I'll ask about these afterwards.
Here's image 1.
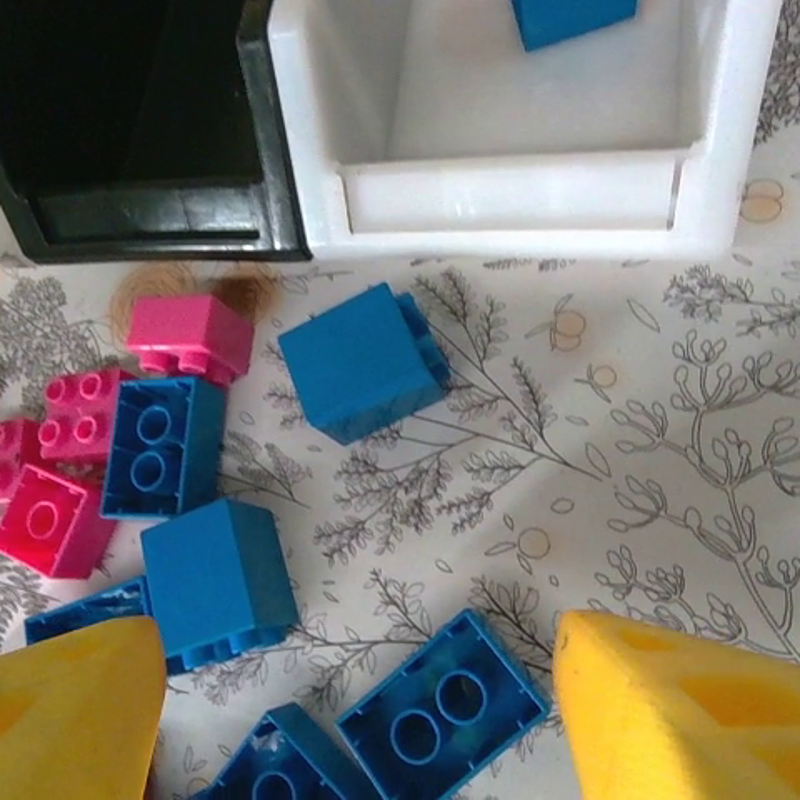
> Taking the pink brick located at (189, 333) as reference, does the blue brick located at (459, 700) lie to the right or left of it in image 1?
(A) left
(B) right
B
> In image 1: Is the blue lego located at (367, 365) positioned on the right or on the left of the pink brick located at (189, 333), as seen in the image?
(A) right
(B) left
A
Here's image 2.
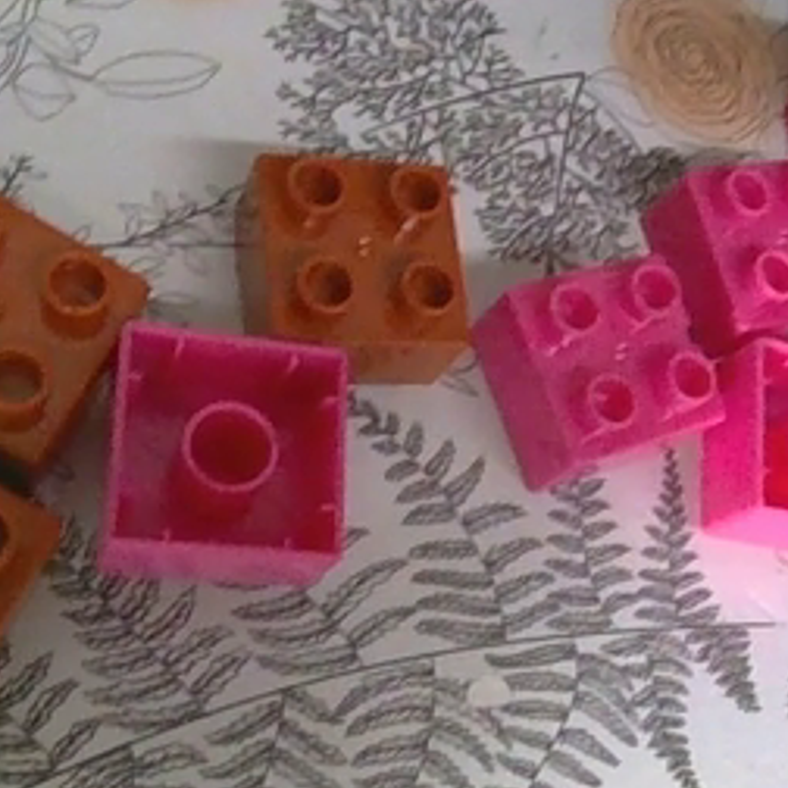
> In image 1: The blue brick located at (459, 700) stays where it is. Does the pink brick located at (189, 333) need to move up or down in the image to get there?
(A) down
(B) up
A
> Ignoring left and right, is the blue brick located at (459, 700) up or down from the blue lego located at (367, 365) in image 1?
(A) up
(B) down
B
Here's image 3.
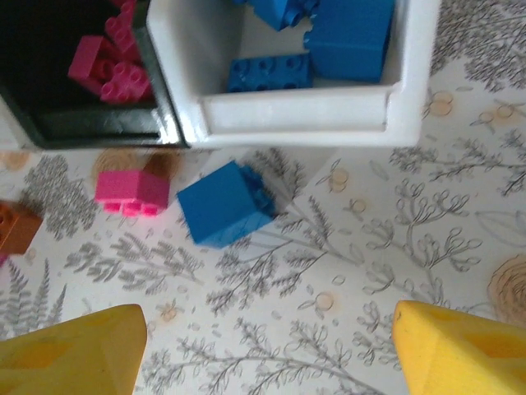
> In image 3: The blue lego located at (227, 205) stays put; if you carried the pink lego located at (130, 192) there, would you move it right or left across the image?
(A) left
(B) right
B
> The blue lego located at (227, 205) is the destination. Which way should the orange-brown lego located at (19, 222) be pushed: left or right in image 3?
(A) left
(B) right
B
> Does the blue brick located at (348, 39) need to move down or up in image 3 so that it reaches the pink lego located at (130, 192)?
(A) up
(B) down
B
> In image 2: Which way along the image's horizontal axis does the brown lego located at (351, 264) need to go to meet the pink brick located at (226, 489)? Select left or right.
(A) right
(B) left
B
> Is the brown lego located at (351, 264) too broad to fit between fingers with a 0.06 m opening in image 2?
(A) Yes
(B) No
B
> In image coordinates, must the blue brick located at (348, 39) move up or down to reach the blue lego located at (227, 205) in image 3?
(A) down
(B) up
A
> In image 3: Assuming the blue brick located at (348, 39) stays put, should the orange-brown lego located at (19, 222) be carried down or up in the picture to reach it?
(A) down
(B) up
B
